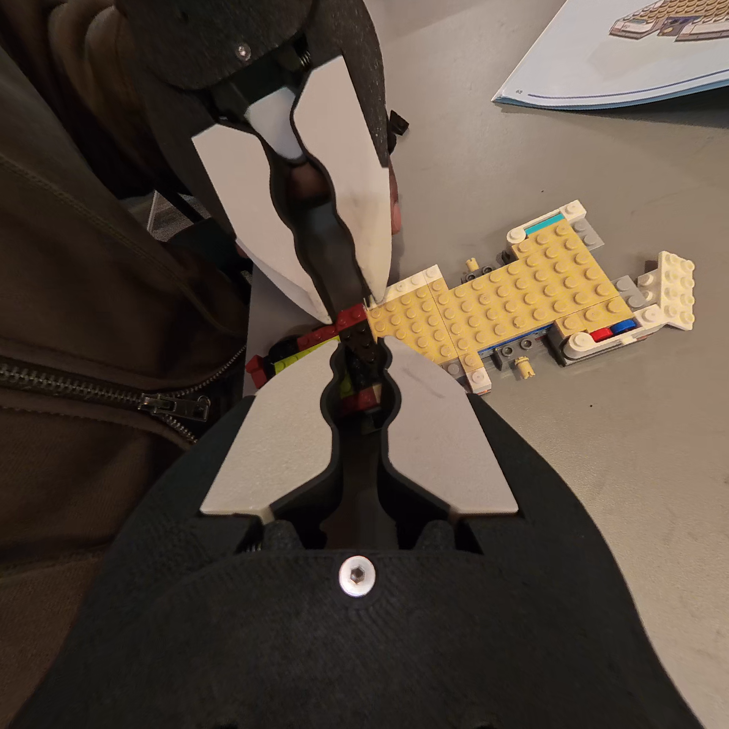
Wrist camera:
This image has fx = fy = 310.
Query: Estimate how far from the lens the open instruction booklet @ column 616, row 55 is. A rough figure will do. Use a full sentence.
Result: In this image, the depth of the open instruction booklet @ column 616, row 55 is roughly 171 millimeters.
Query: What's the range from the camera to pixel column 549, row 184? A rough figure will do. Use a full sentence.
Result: The picture puts pixel column 549, row 184 at a depth of 168 millimeters.
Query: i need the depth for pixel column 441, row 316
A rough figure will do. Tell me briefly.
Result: Pixel column 441, row 316 is at a depth of 142 millimeters.
